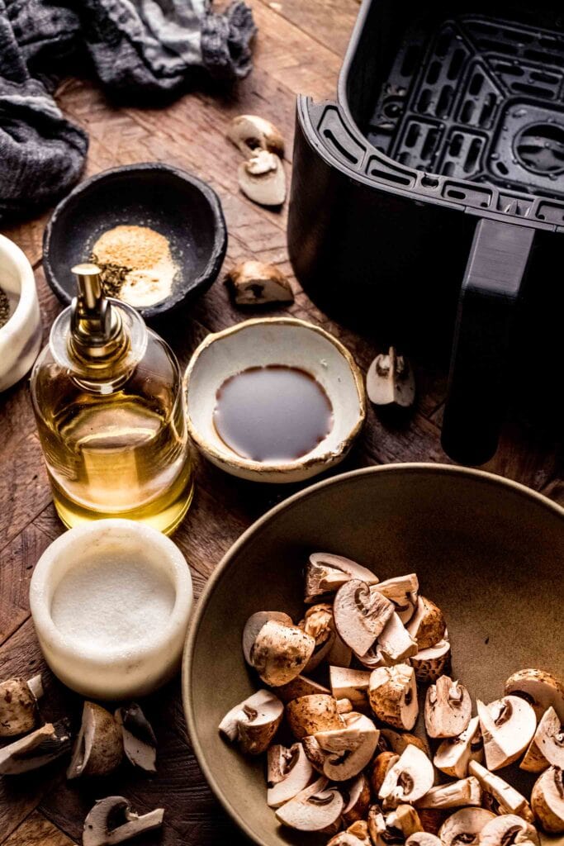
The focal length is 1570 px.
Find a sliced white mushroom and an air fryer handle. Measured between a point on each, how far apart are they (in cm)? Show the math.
Sliced white mushroom: at (505, 729), depth: about 71.5 cm
Air fryer handle: at (484, 340), depth: about 71.4 cm
Difference in the image plane: about 17.7 cm
Depth difference = 71.5 - 71.4 = 0.1 cm
Straight-line distance = sqrt(difference in the image plane^2 + depth difference^2) = sqrt(17.7^2 + 0.1^2) = 17.7 cm
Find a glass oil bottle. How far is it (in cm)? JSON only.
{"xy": [112, 414], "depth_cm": 76.5}
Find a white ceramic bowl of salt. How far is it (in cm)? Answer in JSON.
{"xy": [112, 607], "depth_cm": 75.5}
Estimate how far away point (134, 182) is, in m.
0.886
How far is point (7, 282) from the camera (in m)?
0.836
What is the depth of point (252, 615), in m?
0.746
